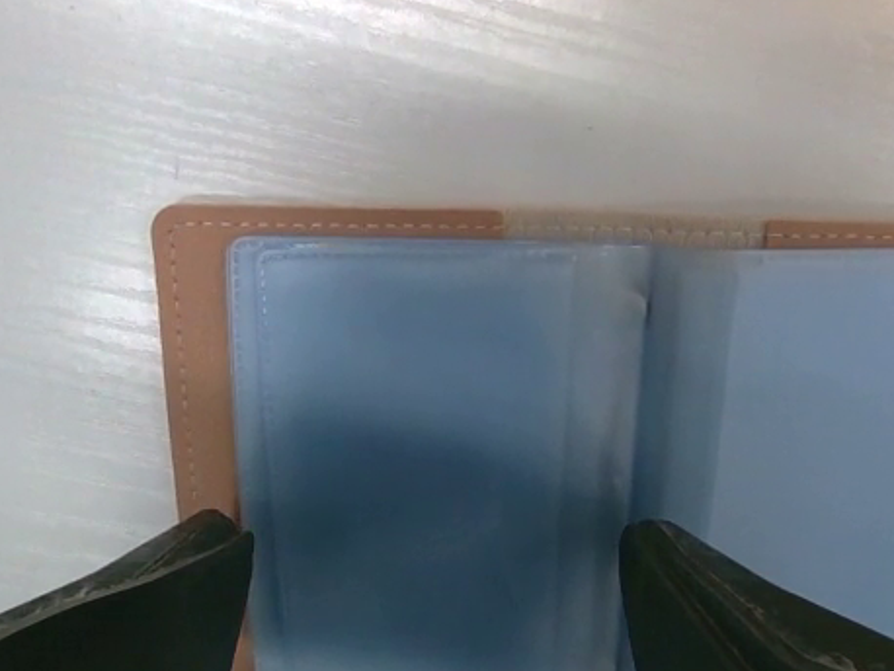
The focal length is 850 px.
[request] The flat card holder near (836, 416) sideways from the fingers: how far, in meters?
[reply] 0.073 meters to the right
[request] How far past the fingertips, in the pointing direction, is the flat card holder near (836, 416), in meters?
[reply] ~0.018 meters
